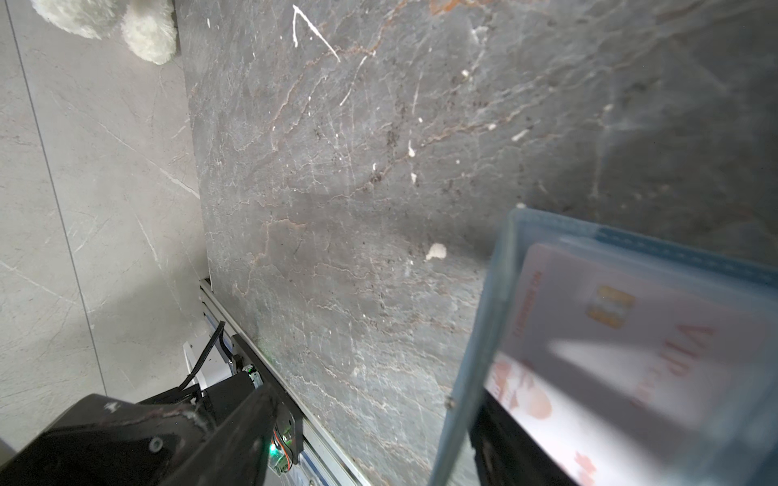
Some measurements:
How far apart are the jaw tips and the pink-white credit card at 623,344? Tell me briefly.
From the end effector fingertips to the pink-white credit card at 623,344 it is 8.4 cm.

